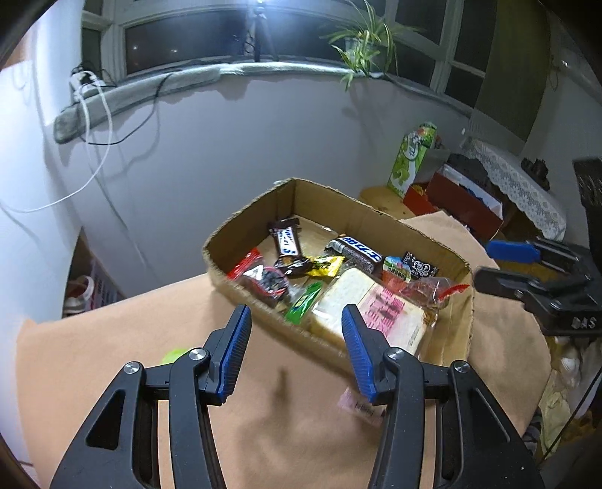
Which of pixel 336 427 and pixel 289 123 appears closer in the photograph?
pixel 336 427

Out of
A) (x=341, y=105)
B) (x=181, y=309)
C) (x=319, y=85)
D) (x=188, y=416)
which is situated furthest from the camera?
(x=341, y=105)

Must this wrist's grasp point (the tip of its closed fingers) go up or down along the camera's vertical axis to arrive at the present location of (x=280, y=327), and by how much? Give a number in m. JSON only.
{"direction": "down", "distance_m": 0.029}

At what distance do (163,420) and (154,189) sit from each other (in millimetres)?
542

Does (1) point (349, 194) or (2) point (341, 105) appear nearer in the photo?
(2) point (341, 105)

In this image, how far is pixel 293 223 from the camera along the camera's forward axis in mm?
285

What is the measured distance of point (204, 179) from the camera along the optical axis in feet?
1.827

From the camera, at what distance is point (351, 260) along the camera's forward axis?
25.2 cm

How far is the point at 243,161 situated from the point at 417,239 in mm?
483

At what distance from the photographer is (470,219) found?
2.116 feet

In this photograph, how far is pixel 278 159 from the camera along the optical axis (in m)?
0.613

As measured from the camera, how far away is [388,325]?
18.4 cm

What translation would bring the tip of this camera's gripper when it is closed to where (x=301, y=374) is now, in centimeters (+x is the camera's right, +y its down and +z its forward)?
(0.5, 8.0, 6.2)

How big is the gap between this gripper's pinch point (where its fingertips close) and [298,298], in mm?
79

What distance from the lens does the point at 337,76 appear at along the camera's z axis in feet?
1.578

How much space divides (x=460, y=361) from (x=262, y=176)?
0.641 meters

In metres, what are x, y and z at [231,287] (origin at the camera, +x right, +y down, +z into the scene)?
(-0.054, 0.031, 0.184)

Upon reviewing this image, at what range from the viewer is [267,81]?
435mm

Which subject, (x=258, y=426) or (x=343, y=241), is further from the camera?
(x=343, y=241)

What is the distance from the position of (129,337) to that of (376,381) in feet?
0.794

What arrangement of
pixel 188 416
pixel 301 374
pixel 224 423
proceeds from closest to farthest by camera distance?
1. pixel 188 416
2. pixel 224 423
3. pixel 301 374

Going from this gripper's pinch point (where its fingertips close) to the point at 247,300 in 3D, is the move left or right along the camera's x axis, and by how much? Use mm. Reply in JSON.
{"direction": "left", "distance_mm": 39}

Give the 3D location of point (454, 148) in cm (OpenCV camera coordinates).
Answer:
(80.2, -51.8, 89.7)

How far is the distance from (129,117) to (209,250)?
43.4 cm

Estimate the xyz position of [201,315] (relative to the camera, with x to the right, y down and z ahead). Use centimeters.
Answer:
(-9.9, 6.8, 21.9)

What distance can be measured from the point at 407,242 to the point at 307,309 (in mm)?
151

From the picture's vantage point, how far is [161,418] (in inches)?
5.55
